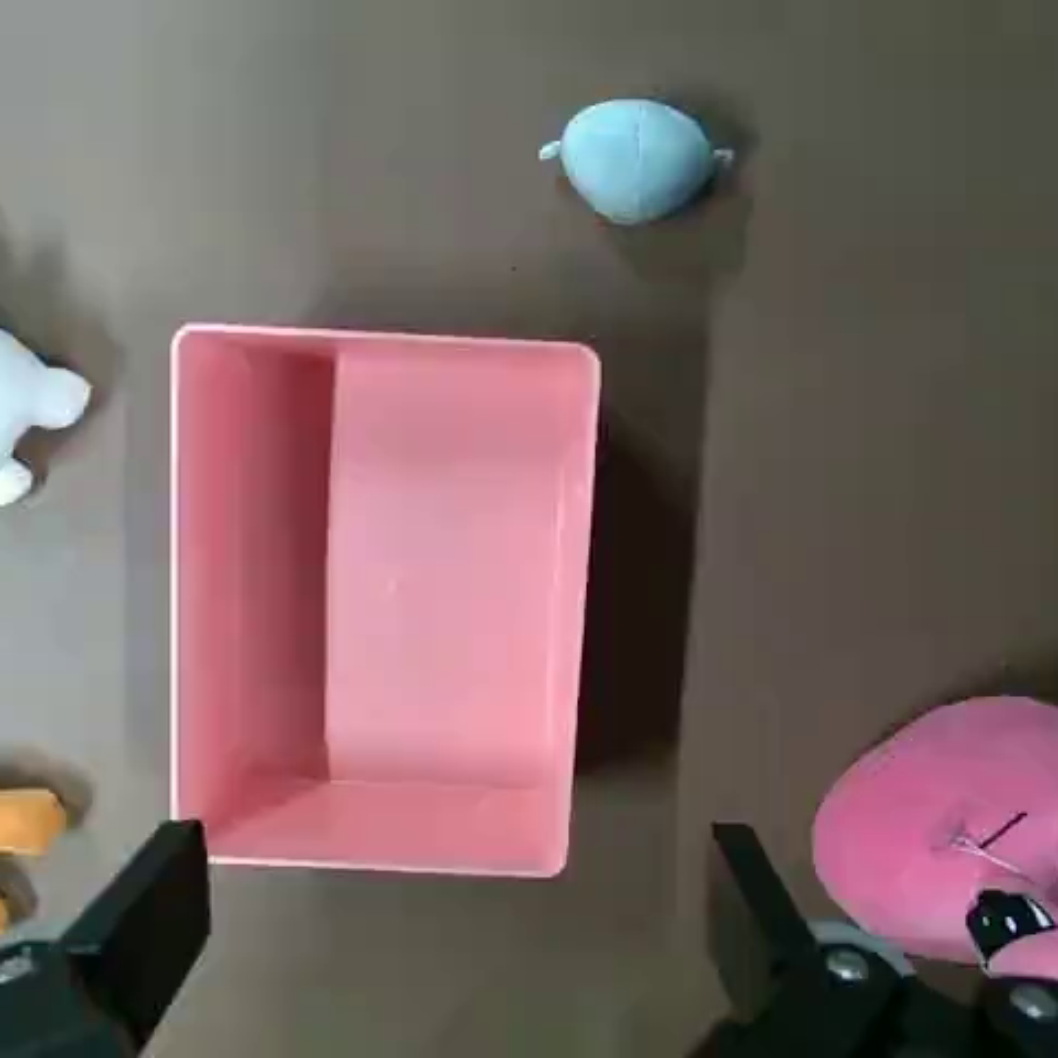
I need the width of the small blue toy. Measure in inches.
3.2
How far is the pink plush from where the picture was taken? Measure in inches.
19.5
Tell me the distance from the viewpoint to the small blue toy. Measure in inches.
19.6
